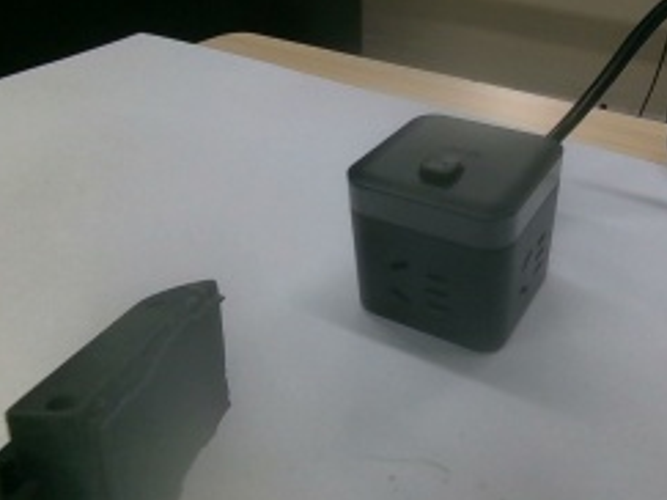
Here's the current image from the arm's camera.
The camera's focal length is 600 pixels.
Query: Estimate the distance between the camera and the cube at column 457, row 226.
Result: approx. 17.6 cm
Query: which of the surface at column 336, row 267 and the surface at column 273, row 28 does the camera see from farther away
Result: the surface at column 273, row 28
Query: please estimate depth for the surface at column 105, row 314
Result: approx. 24.2 cm
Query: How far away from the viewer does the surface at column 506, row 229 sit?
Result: approx. 17.1 cm
